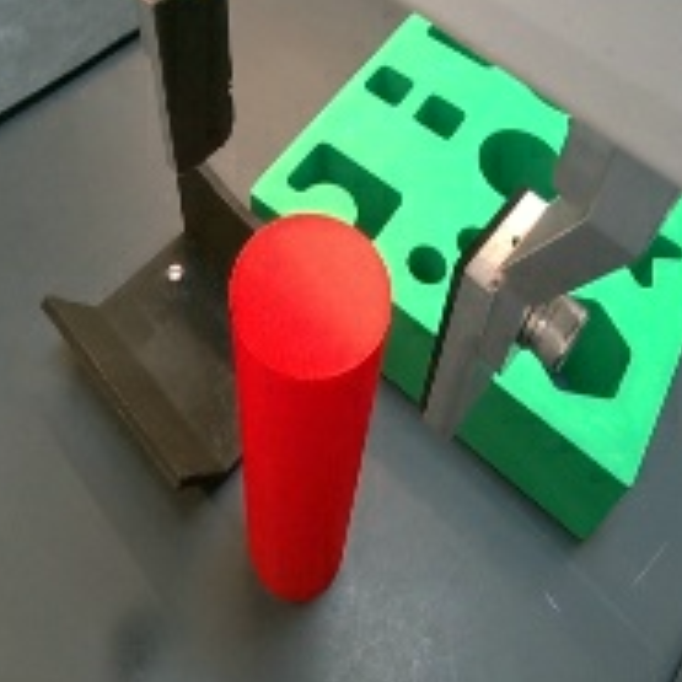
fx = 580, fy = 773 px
please estimate depth for the red cylinder peg near (304,403)
(Unit: inches)
Answer:
6.8
